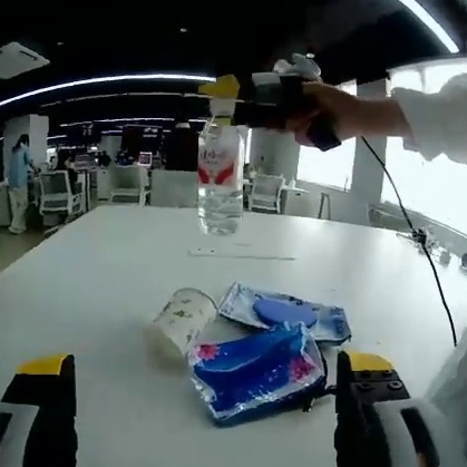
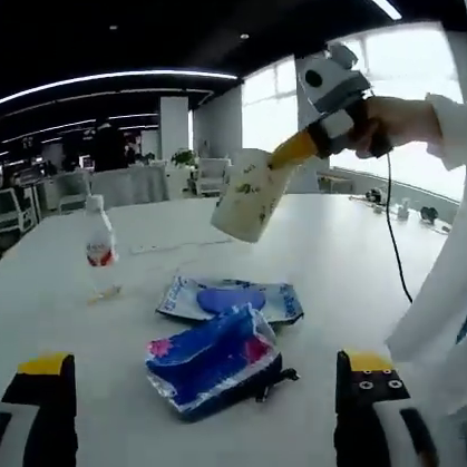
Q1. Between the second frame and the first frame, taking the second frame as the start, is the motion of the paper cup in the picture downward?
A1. yes

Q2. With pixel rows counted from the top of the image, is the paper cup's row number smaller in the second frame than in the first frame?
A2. yes

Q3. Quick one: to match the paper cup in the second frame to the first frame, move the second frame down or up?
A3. down

